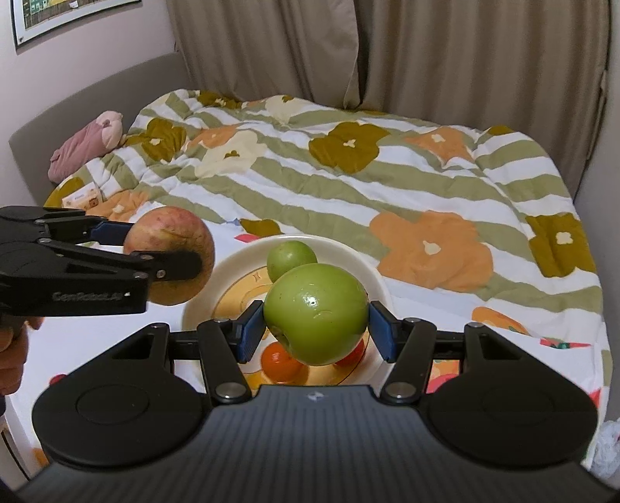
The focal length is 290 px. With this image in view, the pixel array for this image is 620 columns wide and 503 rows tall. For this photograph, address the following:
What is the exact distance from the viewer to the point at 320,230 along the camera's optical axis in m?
0.65

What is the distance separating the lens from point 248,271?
324 millimetres

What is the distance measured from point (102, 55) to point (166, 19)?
1.622 feet

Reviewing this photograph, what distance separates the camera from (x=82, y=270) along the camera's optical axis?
0.10 m

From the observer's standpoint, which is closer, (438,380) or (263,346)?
(438,380)

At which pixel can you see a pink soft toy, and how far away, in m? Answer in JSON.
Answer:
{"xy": [85, 147], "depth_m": 0.845}

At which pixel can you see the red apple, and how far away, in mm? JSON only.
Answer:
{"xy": [172, 230], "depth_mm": 172}

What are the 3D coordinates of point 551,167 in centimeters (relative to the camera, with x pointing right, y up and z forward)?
(73.3, 21.8, 64.3)

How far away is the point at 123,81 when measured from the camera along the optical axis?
1.05m

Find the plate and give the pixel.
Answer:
(217,279)

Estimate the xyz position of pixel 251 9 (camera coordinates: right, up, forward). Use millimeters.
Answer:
(-294, 1082, 1020)

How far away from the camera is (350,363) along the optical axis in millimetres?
236

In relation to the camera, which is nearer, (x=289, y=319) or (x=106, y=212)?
(x=289, y=319)

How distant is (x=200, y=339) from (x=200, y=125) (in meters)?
1.28

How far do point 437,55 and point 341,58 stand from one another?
1.268ft

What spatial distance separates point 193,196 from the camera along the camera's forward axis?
2.692 feet

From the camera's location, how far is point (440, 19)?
0.78 m

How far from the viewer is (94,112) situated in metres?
0.96

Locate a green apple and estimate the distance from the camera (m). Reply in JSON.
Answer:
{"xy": [316, 313], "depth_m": 0.116}

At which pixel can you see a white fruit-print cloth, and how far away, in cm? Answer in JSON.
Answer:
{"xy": [504, 321], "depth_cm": 27.1}

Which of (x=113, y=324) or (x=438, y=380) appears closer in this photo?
(x=438, y=380)

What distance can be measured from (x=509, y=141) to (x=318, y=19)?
2.741 feet

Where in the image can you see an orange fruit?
[281, 360]
